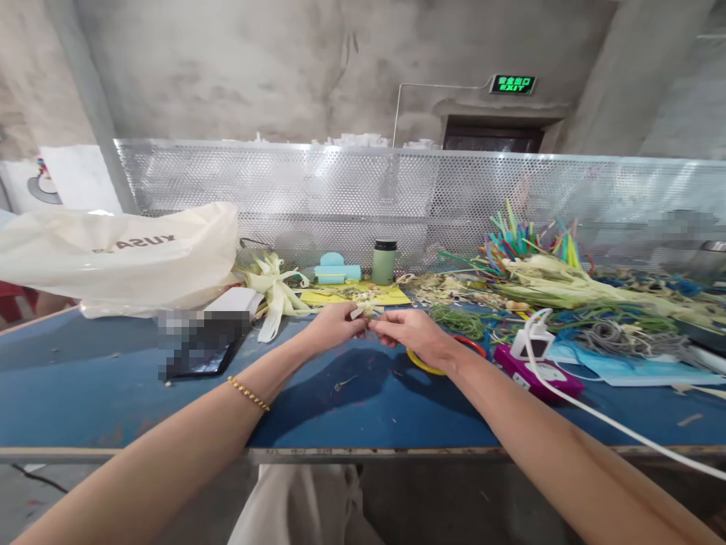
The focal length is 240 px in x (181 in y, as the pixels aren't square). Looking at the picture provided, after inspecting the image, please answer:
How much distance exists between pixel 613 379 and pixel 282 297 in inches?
22.18

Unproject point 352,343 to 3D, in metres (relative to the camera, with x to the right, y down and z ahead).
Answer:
(-0.019, 0.169, 0.420)

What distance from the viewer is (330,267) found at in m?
0.743

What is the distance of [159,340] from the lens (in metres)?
0.375

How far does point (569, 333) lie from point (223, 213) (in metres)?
0.700

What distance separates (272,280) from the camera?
52.3 centimetres

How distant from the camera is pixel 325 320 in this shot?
0.307 meters

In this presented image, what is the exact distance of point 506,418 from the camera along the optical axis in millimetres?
239

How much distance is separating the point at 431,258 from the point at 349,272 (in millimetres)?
440

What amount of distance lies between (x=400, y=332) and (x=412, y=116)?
2.513m

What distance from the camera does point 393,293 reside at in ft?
2.204

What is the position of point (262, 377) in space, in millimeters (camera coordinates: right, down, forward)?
(-105, 146, 240)

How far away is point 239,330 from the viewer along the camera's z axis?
0.421 metres

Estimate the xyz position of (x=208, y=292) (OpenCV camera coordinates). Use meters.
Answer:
(-0.343, 0.059, 0.507)

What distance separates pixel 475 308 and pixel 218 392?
0.557 metres

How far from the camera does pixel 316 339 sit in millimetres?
284

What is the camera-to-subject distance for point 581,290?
22.30 inches
